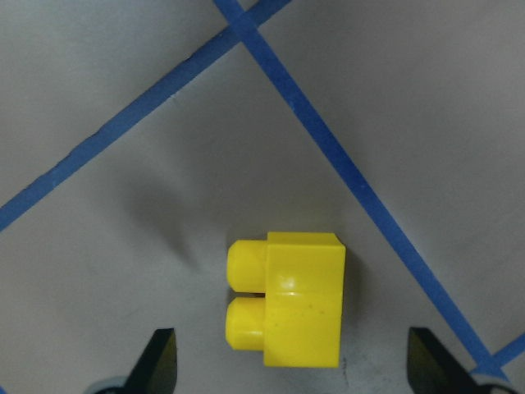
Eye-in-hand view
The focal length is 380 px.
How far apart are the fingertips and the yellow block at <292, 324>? 1.1 in
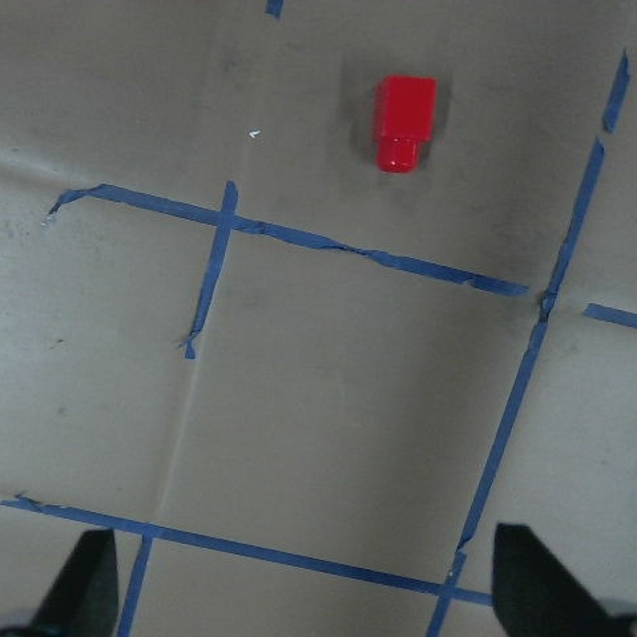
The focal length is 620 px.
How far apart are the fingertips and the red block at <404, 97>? 12.0 in
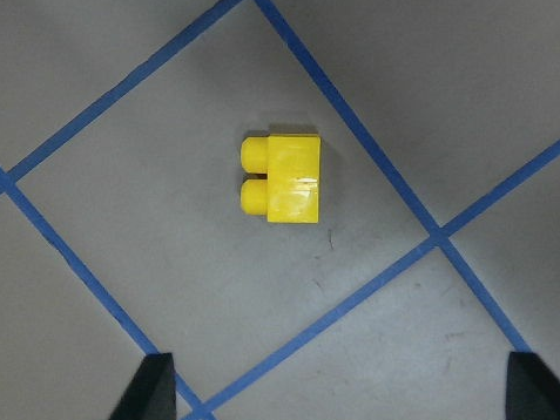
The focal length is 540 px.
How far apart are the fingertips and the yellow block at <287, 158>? 9.3 in
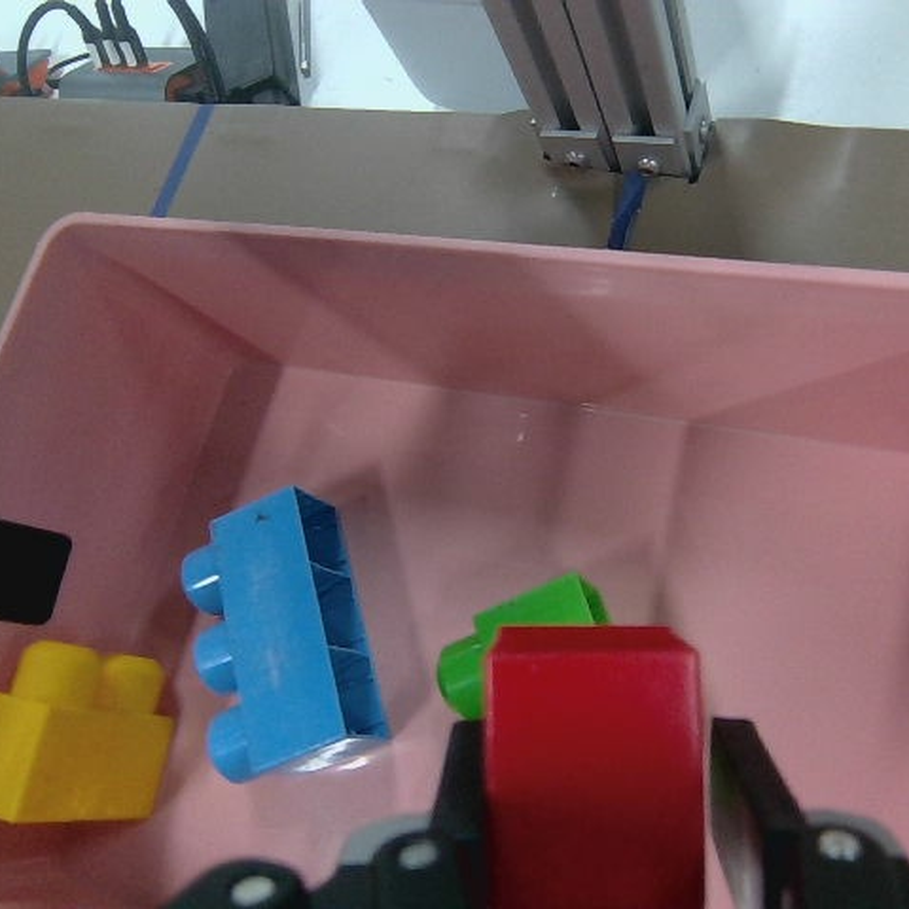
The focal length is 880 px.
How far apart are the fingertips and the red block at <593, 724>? 1.8 in
